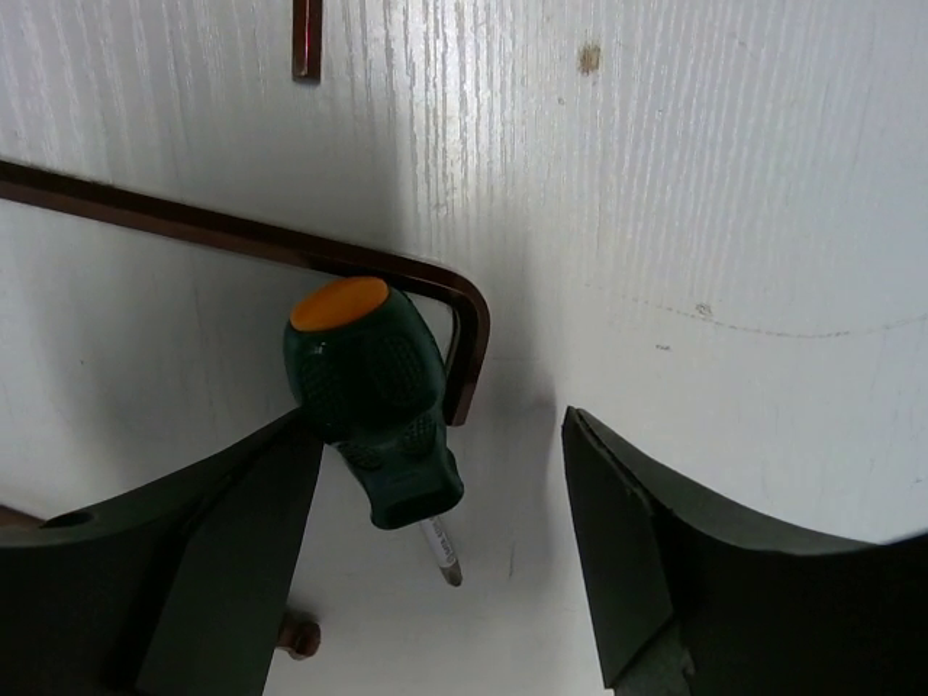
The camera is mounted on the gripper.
Q: Say left or right: where is the hex key near (x=36, y=187) relative to the gripper in the picture?
A: left
Q: In screen terms, is the screwdriver near (x=363, y=355) up or down from the hex key near (x=36, y=187)?
A: down
Q: Seen in this image, does the screwdriver near (x=363, y=355) lie right or left of the gripper?
A: left
Q: Would the fingertips overshoot the hex key near (x=36, y=187) if the gripper advanced 1.1 cm?
A: no
